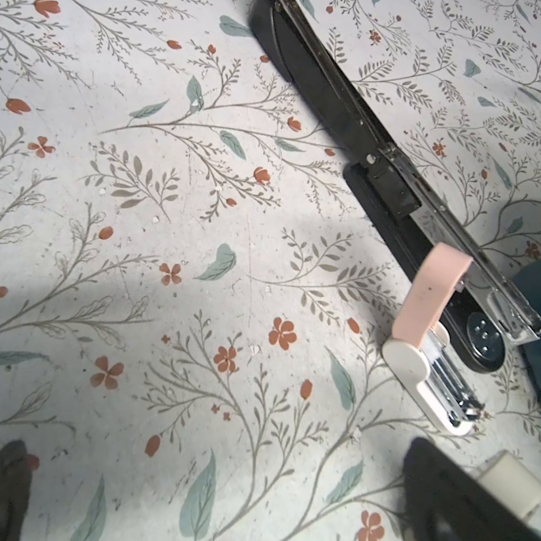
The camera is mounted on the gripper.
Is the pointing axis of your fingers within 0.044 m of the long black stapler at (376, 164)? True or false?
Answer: false
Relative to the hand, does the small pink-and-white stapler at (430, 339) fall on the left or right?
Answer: My answer: right.
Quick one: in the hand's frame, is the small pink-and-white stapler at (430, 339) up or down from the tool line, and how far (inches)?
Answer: Shift 2.0 in down.
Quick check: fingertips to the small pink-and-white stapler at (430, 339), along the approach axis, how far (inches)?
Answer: 4.1 in more.
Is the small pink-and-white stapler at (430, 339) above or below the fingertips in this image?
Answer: The small pink-and-white stapler at (430, 339) appears above the fingertips in the image.
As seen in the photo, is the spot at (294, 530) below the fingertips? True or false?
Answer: True.
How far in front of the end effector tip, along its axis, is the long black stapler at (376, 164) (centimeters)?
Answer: Roughly 18.2 cm ahead of the tips.
